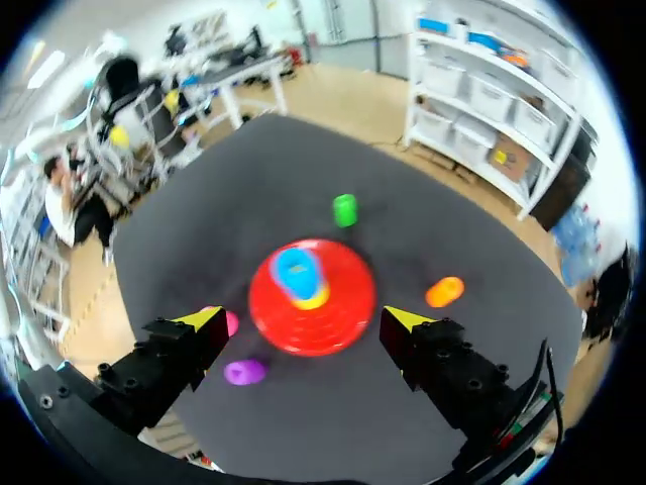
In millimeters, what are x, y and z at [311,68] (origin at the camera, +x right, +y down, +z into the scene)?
(17, -3053, 3017)

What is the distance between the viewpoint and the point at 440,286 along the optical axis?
0.240 meters

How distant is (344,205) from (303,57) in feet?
15.329

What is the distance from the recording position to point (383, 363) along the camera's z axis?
0.778 feet

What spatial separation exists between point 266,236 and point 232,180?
0.633ft

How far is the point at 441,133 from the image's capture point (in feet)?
3.844

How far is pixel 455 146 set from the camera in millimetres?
1132

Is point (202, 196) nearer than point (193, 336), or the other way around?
point (193, 336)

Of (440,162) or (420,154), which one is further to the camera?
(420,154)

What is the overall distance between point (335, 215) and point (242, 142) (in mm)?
371

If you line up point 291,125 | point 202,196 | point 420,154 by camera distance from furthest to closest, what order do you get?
point 420,154 → point 291,125 → point 202,196

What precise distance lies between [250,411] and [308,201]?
37.0 centimetres

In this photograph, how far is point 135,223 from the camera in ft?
1.496

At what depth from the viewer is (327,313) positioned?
26.2cm

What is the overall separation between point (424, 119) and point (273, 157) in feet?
4.360

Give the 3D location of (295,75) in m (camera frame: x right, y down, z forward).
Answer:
(-0.258, -2.711, 2.863)

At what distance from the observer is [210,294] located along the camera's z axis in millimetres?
323

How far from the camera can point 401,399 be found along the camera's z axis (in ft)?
0.672

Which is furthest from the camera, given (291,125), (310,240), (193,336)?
(291,125)

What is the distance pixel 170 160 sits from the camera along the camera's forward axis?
5.471ft

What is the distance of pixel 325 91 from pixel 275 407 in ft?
9.637

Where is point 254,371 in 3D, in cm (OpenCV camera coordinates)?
(-7.1, 17.3, 22.6)

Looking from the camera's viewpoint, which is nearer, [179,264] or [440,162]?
[179,264]
